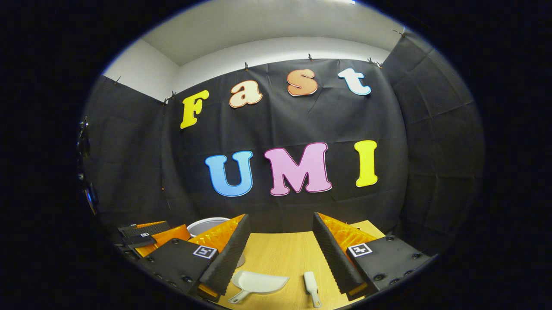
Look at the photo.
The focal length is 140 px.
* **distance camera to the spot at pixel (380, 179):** 599 millimetres
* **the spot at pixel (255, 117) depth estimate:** 643 millimetres
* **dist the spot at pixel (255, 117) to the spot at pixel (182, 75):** 638 millimetres
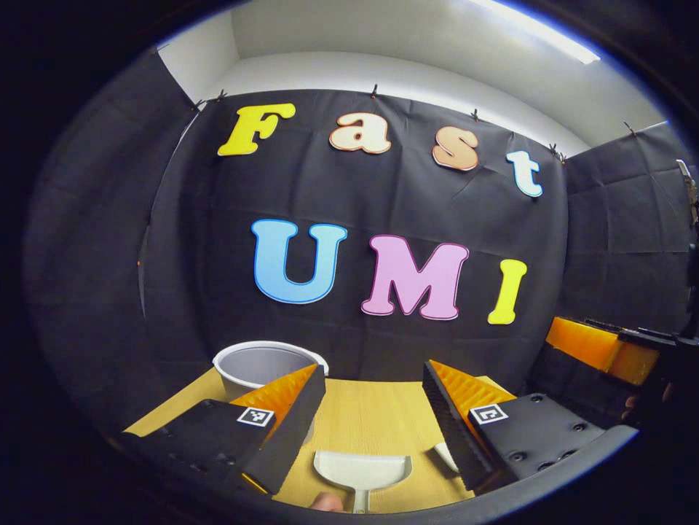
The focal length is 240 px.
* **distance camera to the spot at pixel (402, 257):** 529 millimetres
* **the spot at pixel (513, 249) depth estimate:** 535 millimetres
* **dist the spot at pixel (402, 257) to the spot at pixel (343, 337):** 260 millimetres
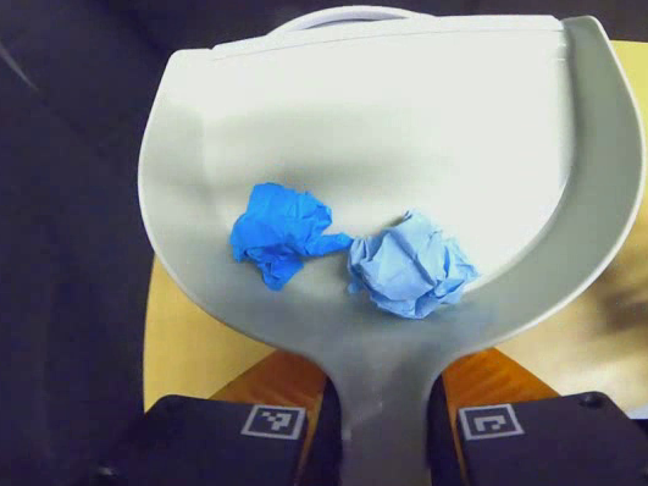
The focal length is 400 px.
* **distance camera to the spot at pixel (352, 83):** 143 millimetres
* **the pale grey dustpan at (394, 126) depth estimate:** 143 millimetres
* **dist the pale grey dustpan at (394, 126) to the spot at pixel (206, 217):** 86 millimetres
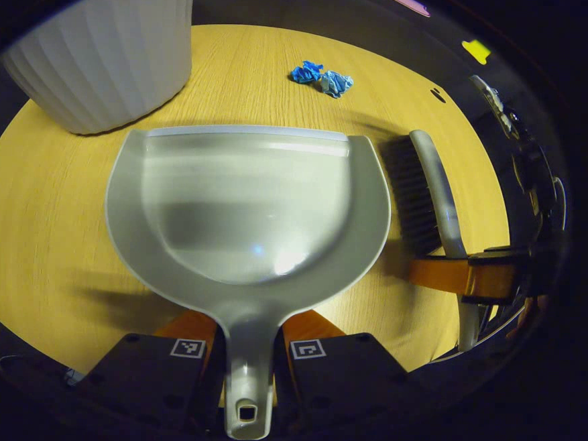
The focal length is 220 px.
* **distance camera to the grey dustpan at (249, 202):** 152 millimetres
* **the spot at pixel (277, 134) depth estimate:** 154 millimetres
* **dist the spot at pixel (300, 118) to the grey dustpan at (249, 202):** 124 millimetres
